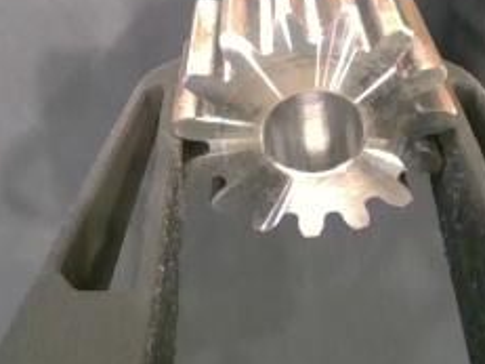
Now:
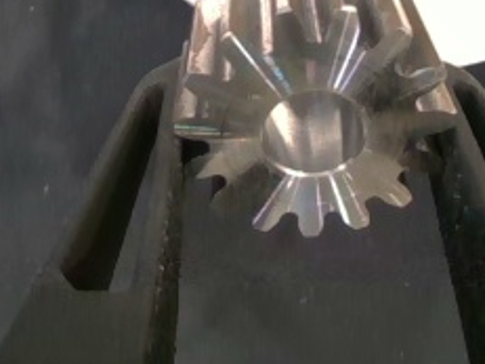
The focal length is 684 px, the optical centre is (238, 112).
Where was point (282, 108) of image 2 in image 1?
moved
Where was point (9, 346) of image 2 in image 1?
on the gripper
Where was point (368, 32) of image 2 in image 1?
on the gripper
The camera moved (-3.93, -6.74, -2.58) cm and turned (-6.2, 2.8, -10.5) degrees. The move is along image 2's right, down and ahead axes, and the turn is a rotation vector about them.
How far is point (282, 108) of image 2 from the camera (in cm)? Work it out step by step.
Same point in image 1: it moved, so can't triangulate
Depth ~ 10.1 cm
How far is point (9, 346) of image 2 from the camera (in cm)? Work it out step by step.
Same point in image 1: it moves with the camera, so can't triangulate
Depth ~ 7.0 cm
